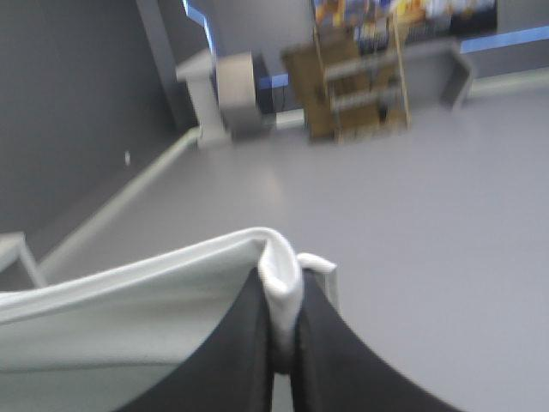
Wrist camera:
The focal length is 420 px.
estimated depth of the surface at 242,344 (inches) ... 3.1
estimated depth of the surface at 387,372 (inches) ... 2.8
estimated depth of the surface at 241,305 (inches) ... 3.7
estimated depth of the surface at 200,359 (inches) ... 2.9
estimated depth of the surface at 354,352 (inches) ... 3.0
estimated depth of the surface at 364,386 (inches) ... 2.6
